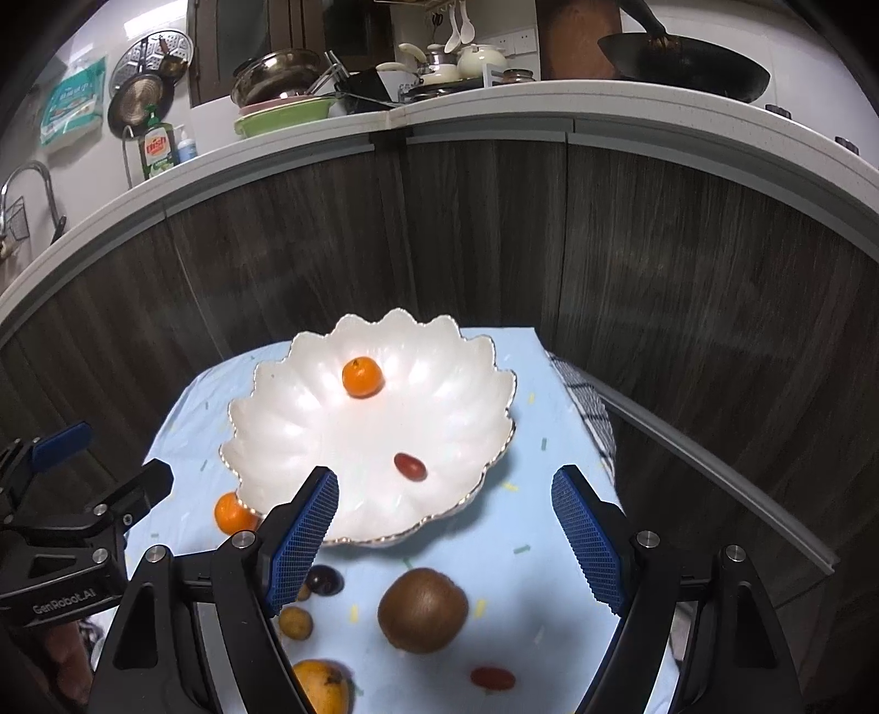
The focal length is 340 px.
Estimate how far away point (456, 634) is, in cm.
17.6
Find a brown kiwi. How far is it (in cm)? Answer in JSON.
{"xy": [422, 611], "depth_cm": 17.0}
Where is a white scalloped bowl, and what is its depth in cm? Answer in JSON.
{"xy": [440, 407], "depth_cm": 36.1}
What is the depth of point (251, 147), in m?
0.38
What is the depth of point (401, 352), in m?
0.40
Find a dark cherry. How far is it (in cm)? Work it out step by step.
Pixel: (407, 464)
Endpoints: (394, 458), (426, 476)
Size in pixels = sqrt((426 - 394)**2 + (476 - 458)**2) = 37 px
Actual size ~ 3.3 cm
Depth = focal length * actual size / size in pixels = 340 * 3.3 / 37 = 30.3 cm
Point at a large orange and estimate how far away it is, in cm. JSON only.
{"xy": [233, 519], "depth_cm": 24.1}
